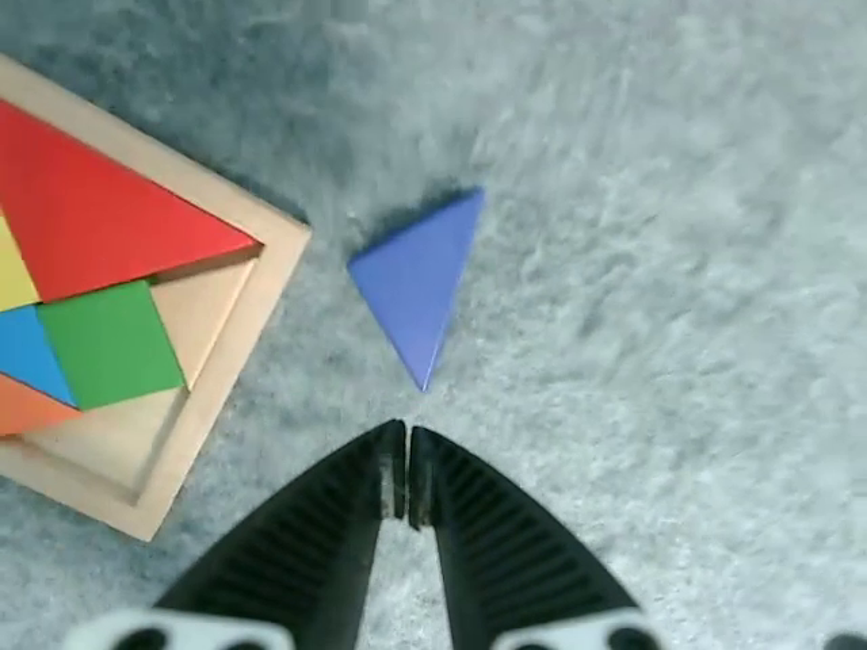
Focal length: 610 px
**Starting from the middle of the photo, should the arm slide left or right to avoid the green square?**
right

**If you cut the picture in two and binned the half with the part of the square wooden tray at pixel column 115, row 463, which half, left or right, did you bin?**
left

